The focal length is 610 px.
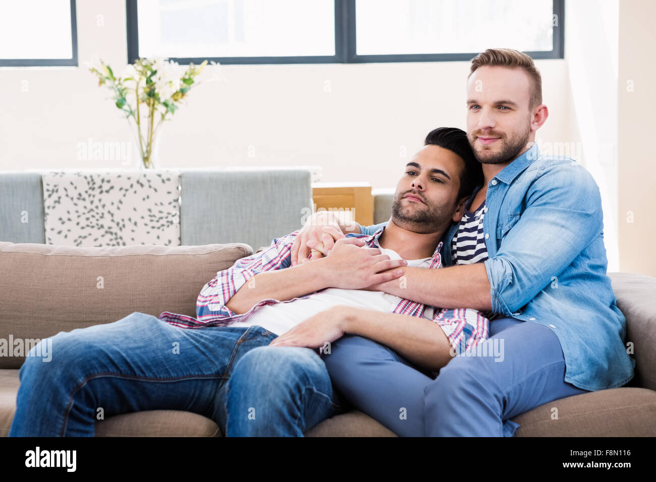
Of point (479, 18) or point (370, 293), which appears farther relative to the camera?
point (479, 18)

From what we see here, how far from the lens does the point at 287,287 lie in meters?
1.51

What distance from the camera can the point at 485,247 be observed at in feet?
5.29

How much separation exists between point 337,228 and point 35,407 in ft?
2.93

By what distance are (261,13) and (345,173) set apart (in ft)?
4.51

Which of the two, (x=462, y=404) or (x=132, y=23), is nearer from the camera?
(x=462, y=404)

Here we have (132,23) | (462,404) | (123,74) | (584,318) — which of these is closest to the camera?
(462,404)

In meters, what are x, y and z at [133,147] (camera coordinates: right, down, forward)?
(-1.44, -0.69, 4.55)

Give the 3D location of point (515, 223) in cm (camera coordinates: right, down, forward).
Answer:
(48, -4, 156)

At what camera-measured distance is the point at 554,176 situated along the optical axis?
153 centimetres

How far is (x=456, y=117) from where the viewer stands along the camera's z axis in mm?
4477

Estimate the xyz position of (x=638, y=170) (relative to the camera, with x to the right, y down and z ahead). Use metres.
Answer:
(1.78, -0.40, 3.51)

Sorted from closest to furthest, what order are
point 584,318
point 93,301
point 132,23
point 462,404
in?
1. point 462,404
2. point 584,318
3. point 93,301
4. point 132,23

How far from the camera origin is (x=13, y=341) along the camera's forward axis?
5.46 feet

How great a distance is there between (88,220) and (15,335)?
4.03 feet

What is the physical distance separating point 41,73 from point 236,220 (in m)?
2.64

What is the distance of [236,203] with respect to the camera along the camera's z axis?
2.76 meters

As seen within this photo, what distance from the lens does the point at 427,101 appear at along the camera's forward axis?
448 cm

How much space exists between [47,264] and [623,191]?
3.10 m

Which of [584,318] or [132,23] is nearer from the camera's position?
[584,318]

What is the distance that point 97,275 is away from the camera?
1.70 m

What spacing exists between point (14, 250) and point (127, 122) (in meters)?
2.96

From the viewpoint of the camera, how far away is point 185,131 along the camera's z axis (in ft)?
14.8
